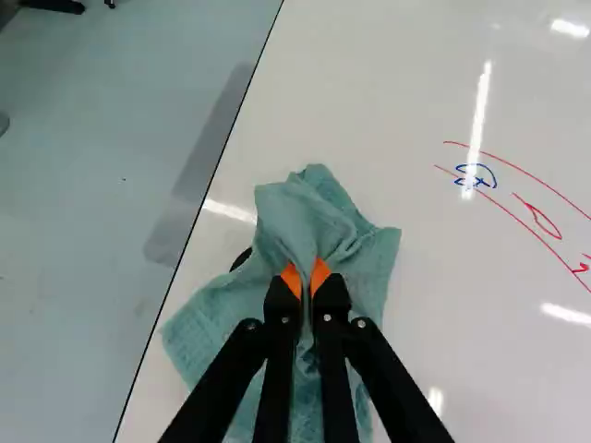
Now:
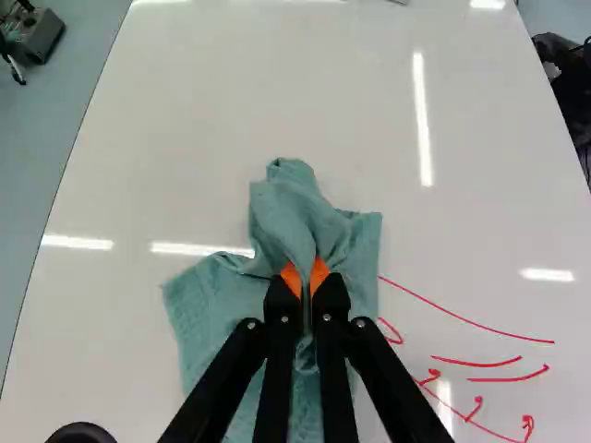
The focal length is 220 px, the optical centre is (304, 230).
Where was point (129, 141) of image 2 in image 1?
[330, 30]
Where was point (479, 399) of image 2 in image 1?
out of view
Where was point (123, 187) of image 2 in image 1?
[325, 65]
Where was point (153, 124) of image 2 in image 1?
[351, 20]
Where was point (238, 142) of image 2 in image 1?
[428, 50]
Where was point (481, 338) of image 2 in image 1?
out of view
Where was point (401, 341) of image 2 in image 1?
[561, 235]
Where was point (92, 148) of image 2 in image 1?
[295, 29]
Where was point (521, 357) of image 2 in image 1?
out of view
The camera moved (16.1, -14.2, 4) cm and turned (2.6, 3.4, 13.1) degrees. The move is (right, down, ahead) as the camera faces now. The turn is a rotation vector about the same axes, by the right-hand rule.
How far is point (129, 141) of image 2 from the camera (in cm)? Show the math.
Match in image 1: (330, 30)
Lens distortion: small
Without the rotation = (330, 30) rotated by (-2.6, -3.4, -13.1) degrees = (273, 48)
Shift in x = 273 − 129 = 144 px
Pixels from centre = 273 − 304 = -31 px
Depth = (focal length × move right − pixels from centre × move ahead) / shift = (220 × 16.1 − (-31) × 4) / 144 = (3542 − (-124)) / 144 = 3666 / 144 = 25.5 cm
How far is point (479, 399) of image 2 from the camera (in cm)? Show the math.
Match in image 1: out of view, so can't triangulate
Estimated depth ≈ 18.2 cm
